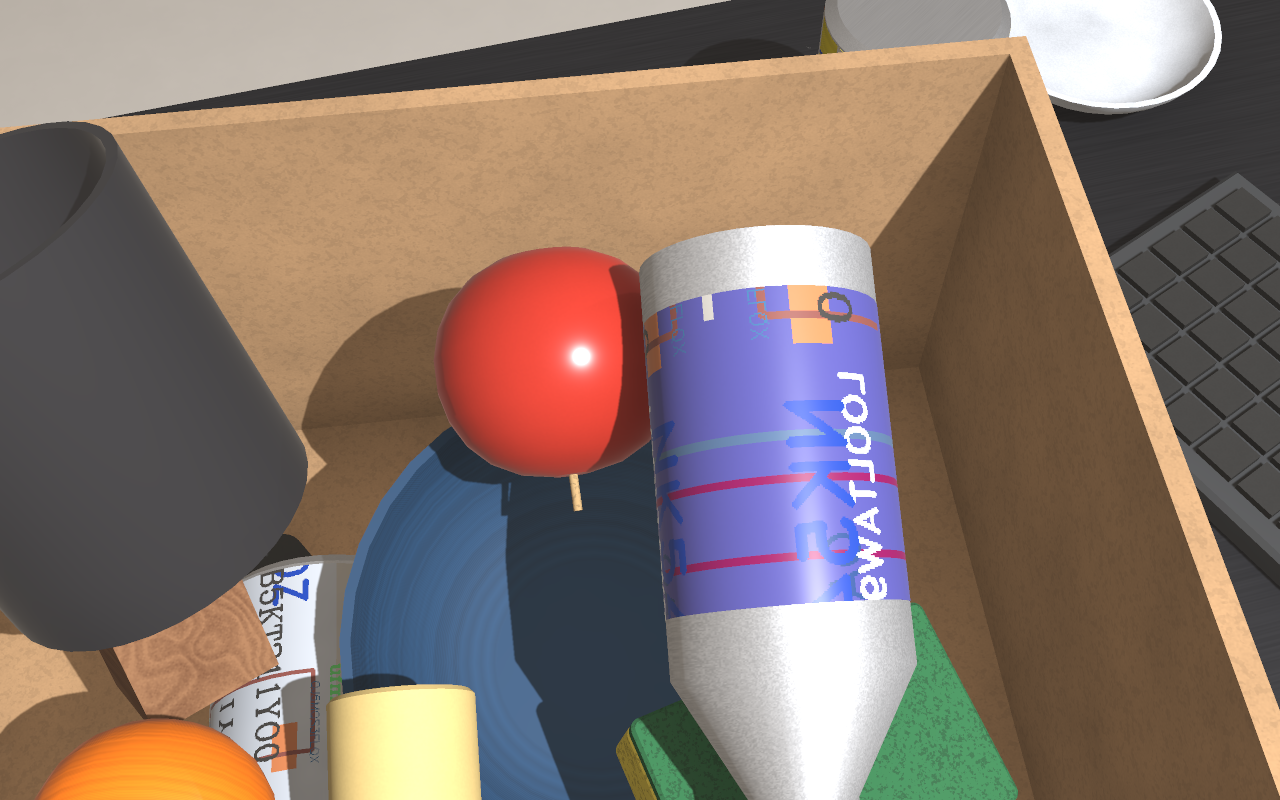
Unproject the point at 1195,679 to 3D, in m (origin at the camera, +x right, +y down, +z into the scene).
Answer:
(0.131, 0.066, 0.324)

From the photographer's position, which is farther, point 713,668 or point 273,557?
point 273,557

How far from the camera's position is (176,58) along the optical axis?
1.737 metres

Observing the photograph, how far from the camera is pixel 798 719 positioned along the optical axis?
31.1 centimetres

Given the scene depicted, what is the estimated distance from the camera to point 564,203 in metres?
0.440

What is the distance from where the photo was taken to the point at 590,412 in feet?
1.177

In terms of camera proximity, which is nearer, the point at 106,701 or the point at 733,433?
the point at 733,433

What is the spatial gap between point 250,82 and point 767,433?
154.1 centimetres

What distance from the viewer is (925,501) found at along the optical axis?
516 mm

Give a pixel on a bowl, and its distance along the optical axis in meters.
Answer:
(1118, 50), 0.640 meters

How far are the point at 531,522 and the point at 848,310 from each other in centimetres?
15.5

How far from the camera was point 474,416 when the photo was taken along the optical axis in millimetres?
365

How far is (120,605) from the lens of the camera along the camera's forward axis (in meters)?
0.344

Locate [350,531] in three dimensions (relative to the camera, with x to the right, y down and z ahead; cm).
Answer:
(-10.8, 4.9, 51.1)

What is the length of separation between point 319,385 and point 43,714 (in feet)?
0.484

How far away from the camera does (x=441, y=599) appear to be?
0.428 metres

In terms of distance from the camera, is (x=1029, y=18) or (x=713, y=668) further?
(x=1029, y=18)

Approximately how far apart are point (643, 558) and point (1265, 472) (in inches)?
9.27
